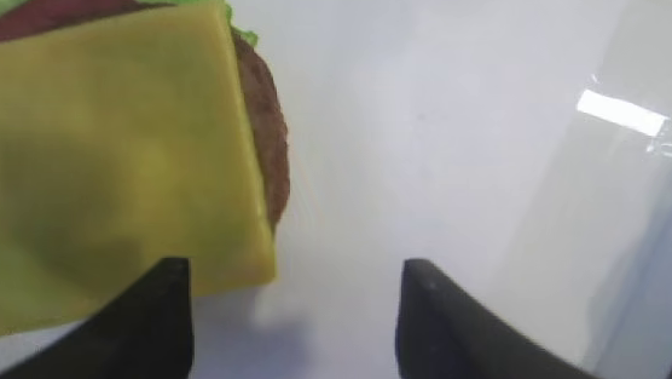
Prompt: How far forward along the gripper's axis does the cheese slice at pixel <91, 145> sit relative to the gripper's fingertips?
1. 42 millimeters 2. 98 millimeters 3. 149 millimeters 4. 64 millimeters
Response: 4.

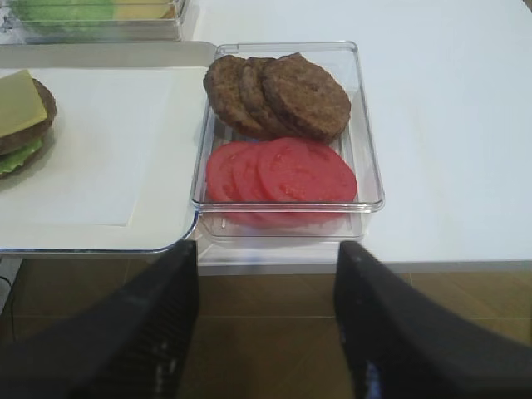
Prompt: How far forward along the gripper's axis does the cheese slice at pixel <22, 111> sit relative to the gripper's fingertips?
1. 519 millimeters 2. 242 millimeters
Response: 2.

